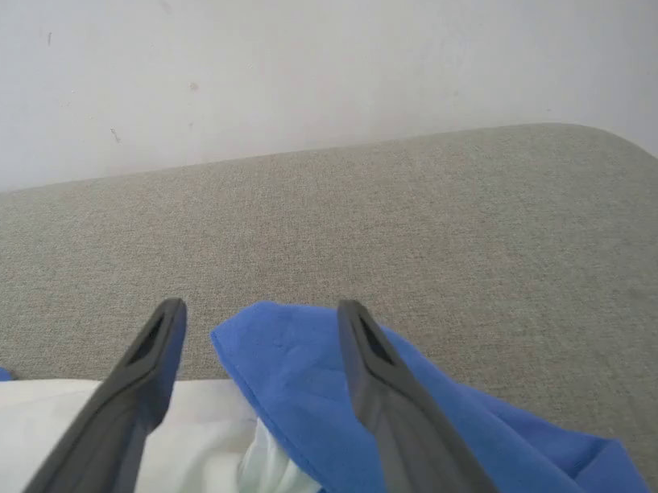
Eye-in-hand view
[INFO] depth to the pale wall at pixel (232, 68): 463 mm
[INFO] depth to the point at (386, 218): 306 mm
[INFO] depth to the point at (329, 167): 379 mm
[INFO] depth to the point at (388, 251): 278 mm
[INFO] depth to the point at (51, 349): 213 mm
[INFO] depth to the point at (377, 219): 306 mm
